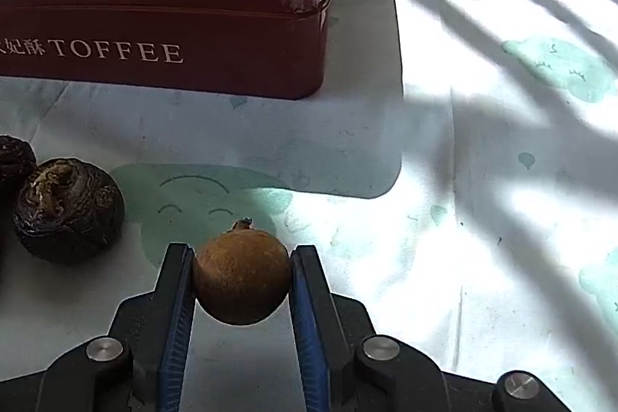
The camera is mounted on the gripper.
> Which side of the image, right or left, is nearer to the chestnuts?
left
> If the arm must grab whichever item is horizontally nearer the left edge of the image, which does it take, the single brown longan or the chestnuts?
the chestnuts
